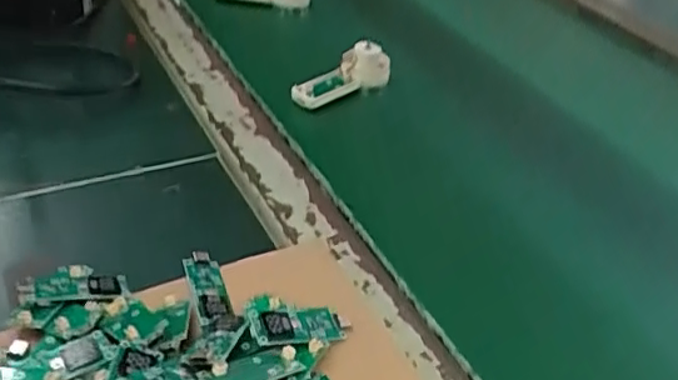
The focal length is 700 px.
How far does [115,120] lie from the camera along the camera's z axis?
0.49 metres

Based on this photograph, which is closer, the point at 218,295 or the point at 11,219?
the point at 218,295

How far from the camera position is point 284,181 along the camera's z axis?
42.7 centimetres

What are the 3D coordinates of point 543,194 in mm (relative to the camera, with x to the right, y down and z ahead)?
(217, 5, 739)

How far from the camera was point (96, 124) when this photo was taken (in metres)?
0.49

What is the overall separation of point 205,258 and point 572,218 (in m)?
0.52

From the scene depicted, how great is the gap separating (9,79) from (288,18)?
284 millimetres

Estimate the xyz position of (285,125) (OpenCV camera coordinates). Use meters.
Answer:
(-0.039, -0.047, 0.513)

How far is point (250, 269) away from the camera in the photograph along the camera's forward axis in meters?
0.38

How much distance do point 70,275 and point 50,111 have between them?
0.16m

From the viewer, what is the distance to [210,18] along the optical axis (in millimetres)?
554

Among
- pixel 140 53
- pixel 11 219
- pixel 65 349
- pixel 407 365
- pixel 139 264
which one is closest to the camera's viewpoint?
pixel 65 349

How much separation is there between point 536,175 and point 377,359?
0.45m

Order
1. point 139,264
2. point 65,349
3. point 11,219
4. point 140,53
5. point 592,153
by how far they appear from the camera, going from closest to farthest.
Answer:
point 65,349 → point 11,219 → point 139,264 → point 140,53 → point 592,153

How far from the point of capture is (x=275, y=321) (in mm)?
320

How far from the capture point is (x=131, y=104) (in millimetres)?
487

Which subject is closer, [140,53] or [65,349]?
[65,349]

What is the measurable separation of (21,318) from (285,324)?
12.0 cm

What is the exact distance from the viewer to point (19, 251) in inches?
16.87

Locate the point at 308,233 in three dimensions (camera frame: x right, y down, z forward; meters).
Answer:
(-0.017, 0.025, 0.398)

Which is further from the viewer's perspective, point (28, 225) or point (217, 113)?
point (217, 113)

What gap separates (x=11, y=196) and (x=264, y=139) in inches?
6.20

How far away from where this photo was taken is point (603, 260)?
2.552ft
